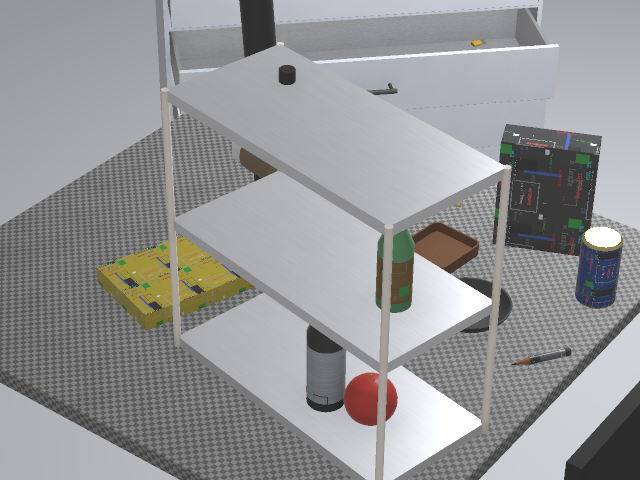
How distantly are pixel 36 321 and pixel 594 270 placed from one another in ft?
2.947

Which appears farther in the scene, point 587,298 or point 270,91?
point 587,298

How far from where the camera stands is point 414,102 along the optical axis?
11.635 ft

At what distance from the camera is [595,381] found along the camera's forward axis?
347.8cm

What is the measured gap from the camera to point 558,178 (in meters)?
2.679

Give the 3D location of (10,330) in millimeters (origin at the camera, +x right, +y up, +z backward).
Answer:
(-493, -144, -2570)

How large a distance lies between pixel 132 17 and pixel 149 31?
109mm

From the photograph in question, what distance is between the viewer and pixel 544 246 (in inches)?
108.64

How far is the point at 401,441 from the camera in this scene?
2.334 m

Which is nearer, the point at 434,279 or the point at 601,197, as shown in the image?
the point at 434,279

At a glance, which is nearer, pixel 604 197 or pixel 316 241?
pixel 316 241

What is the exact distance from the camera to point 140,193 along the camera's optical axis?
2.906 m

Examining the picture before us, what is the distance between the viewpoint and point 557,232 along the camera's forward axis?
8.982ft

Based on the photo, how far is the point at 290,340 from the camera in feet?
8.292

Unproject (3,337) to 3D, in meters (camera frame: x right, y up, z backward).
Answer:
(-0.501, -0.154, -2.555)

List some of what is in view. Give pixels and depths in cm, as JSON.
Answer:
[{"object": "marker", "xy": [545, 357], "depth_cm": 250.9}, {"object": "box", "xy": [548, 188], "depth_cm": 269.4}]

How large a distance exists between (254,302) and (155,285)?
164mm

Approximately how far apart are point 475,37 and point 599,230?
1306 millimetres
